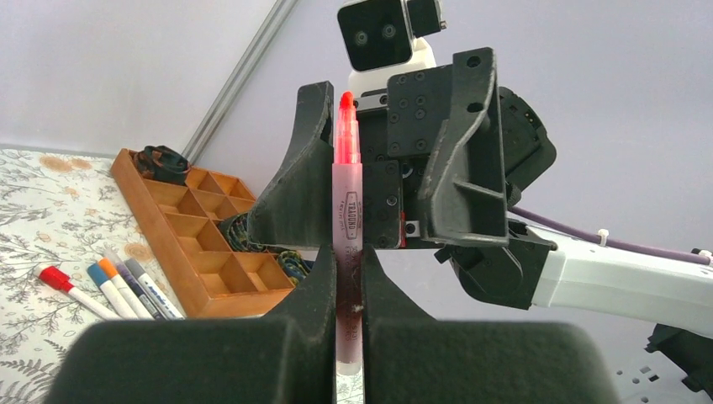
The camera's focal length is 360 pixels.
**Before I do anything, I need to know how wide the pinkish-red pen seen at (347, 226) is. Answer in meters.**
0.010 m.

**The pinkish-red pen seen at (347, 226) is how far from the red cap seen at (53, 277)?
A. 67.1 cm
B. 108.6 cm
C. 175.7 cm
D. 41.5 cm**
D. 41.5 cm

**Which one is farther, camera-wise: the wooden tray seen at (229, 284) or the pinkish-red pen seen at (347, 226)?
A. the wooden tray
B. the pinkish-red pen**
A. the wooden tray

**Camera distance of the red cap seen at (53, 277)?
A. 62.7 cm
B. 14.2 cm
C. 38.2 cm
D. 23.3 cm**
C. 38.2 cm

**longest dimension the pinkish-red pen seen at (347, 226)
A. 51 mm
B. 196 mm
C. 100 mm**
C. 100 mm

